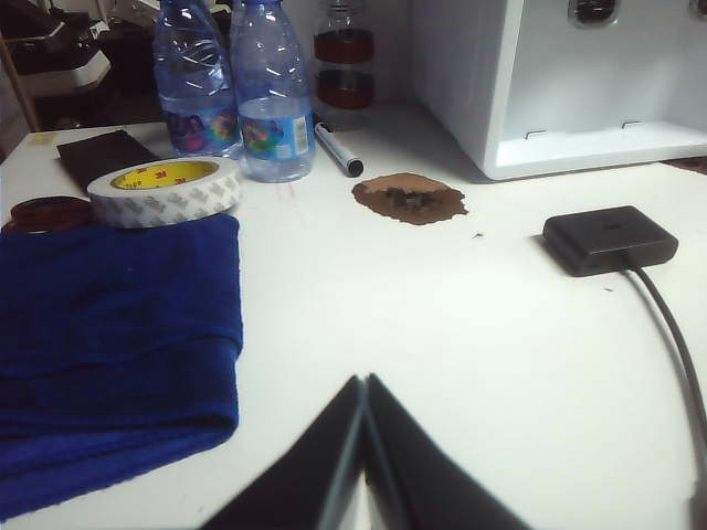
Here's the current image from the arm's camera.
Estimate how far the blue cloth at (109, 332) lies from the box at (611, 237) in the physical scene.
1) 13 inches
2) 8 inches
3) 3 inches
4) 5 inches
1
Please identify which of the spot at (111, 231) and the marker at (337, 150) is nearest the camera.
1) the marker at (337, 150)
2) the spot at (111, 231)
2
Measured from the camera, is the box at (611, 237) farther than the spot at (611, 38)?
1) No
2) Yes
1
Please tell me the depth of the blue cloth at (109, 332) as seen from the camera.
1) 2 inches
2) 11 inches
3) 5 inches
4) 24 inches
2
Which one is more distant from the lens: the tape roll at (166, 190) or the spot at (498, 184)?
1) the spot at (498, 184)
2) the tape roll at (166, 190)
1
